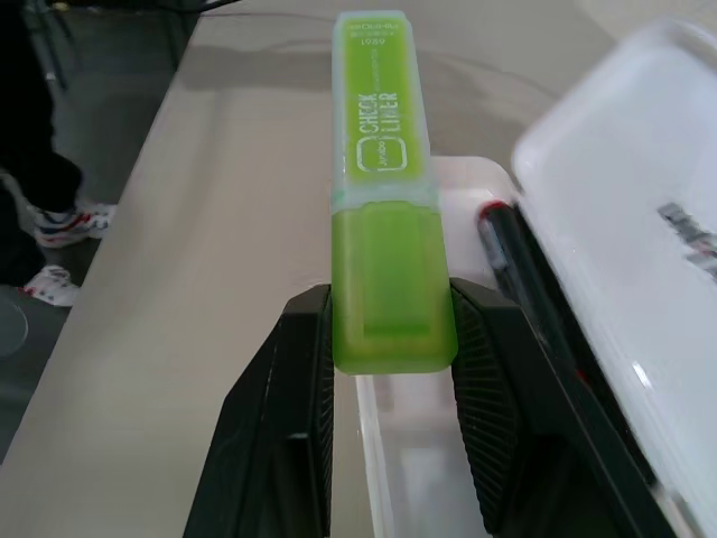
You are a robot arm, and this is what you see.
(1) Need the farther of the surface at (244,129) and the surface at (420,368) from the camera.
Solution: The surface at (244,129).
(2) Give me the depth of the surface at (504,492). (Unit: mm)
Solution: 64 mm.
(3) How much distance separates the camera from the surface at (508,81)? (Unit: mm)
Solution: 327 mm.
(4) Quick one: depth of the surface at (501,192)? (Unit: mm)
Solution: 240 mm.
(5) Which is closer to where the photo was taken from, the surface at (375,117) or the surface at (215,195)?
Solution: The surface at (375,117).
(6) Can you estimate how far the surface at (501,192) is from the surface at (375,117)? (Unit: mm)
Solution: 144 mm.
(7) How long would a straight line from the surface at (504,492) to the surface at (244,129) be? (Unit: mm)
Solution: 256 mm.
